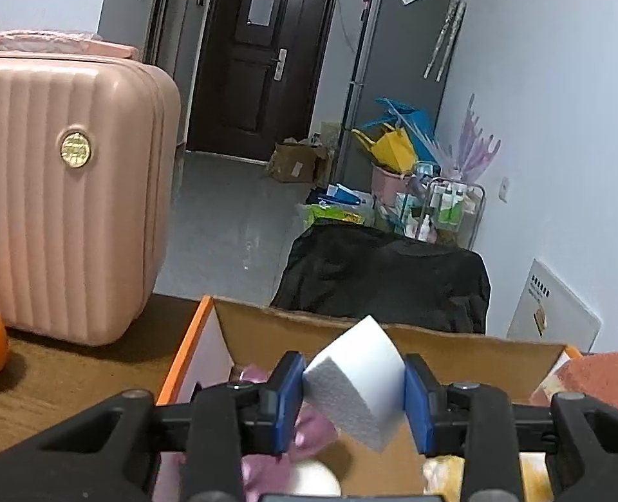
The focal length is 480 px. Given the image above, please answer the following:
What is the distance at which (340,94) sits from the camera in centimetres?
446.0

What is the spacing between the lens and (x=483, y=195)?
189.8 centimetres

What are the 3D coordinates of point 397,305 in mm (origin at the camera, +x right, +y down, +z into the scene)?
(216, 134, 1165)

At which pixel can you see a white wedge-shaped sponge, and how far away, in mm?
(358, 382), 130 mm

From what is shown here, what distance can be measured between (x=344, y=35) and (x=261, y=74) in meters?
0.872

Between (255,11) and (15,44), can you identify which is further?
(255,11)

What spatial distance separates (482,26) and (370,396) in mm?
2538

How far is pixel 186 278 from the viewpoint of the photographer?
2.290 metres

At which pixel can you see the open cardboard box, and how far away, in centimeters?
(203, 350), 33.2 centimeters

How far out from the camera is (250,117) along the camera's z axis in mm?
4530

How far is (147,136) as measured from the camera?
1.123 feet

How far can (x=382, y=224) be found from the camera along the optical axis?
8.113ft

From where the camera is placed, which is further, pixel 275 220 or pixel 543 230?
pixel 275 220

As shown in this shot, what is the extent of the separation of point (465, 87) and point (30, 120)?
243.0 cm

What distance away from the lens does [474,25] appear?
2301 millimetres

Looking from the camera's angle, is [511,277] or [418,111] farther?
[418,111]

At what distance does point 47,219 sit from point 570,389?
0.353 meters

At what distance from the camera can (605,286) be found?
3.375 ft

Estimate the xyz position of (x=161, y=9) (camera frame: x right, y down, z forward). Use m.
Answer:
(-1.156, -1.819, 3.221)
